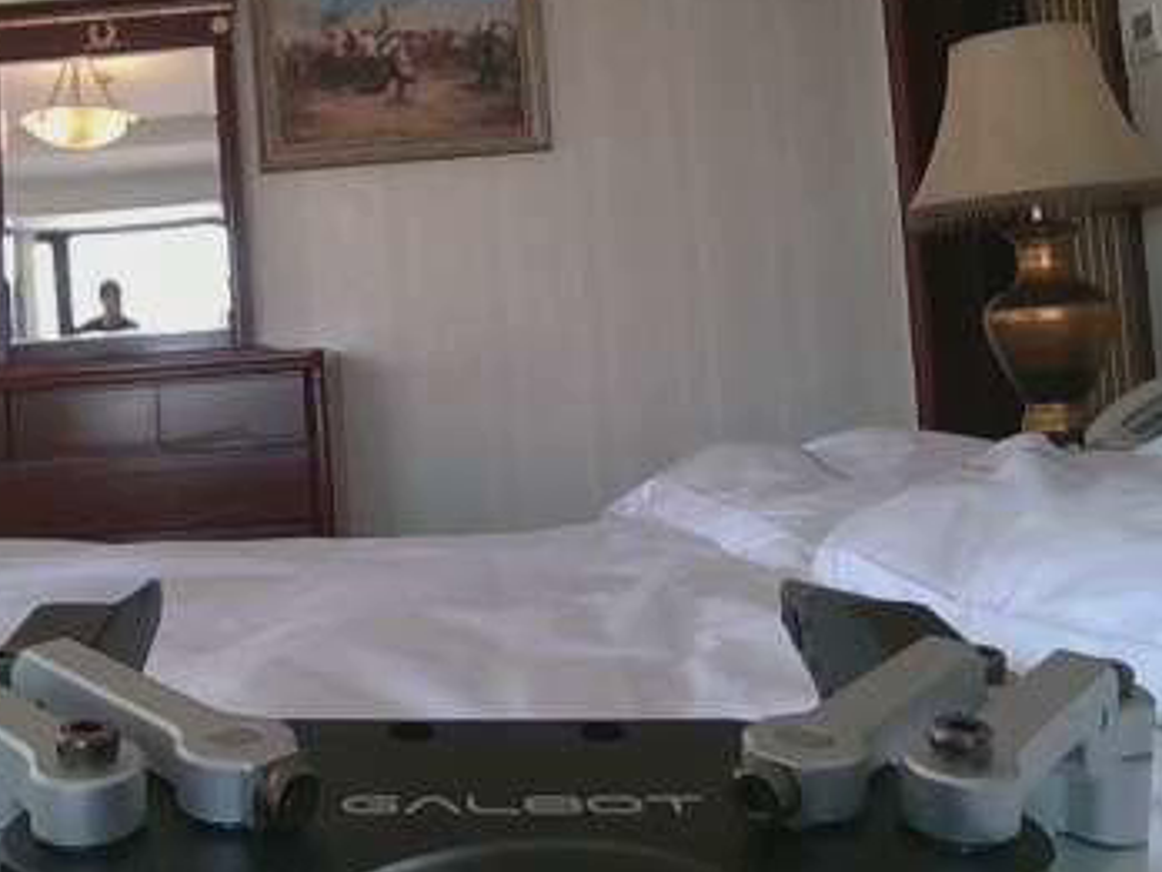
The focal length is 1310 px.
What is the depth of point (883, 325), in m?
3.515
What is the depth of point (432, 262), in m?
3.552
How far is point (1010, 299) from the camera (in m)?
2.260
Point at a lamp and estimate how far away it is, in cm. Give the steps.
Pixel: (1040, 148)
Edges: (953, 49), (1114, 334)
Size in the image = √((1114 − 953)² + (334 − 49)²) = 327 px
Actual size ≈ 56.3 cm
Depth = focal length × actual size ÷ size in the image = 1310 × 56.3 ÷ 327 = 225.5 cm
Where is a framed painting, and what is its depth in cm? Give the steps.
Pixel: (402, 48)
Edges: (257, 63), (540, 41)
Size in the image = √((540 − 257)² + (63 − 41)²) = 284 px
Actual size ≈ 77.4 cm
Depth = focal length × actual size ÷ size in the image = 1310 × 77.4 ÷ 284 = 357.0 cm
